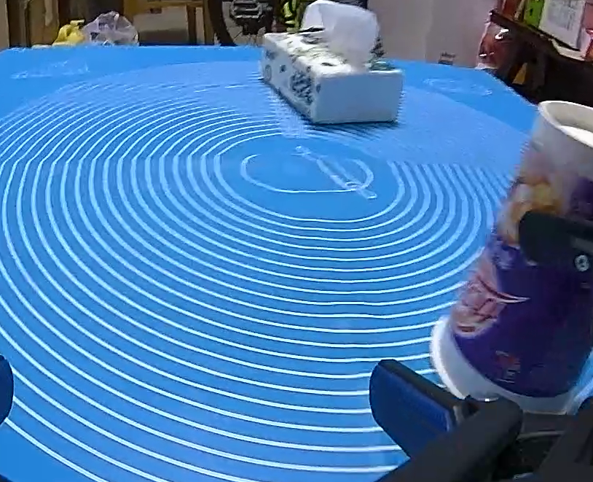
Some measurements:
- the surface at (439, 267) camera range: 323 mm
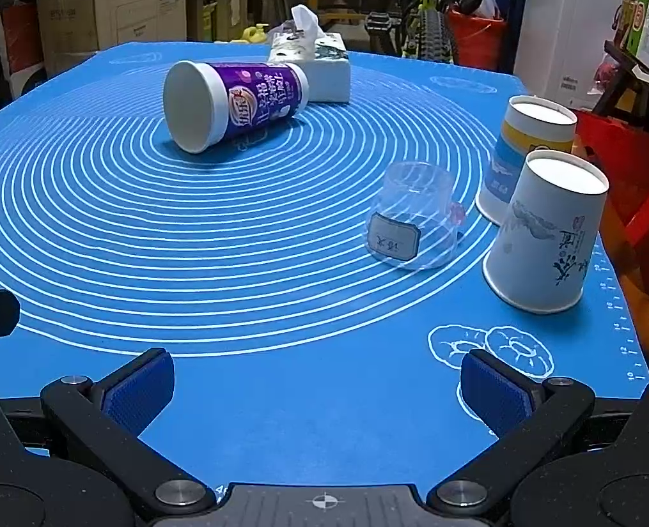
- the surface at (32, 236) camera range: 309 mm
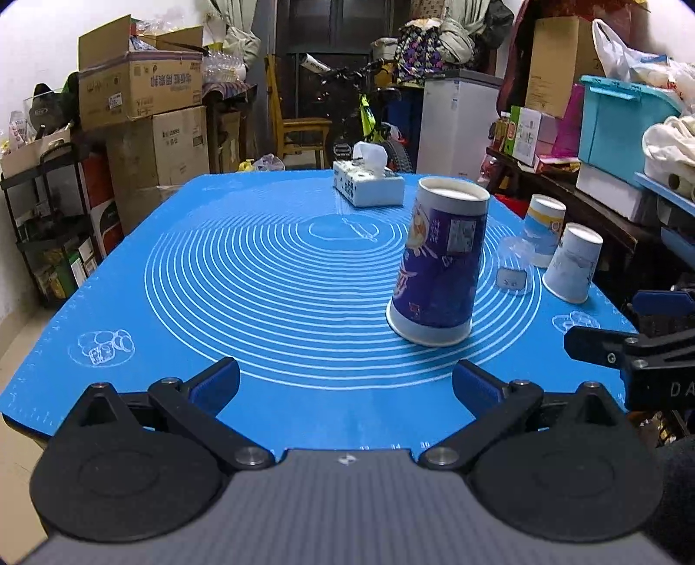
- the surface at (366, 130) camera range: 1418 mm
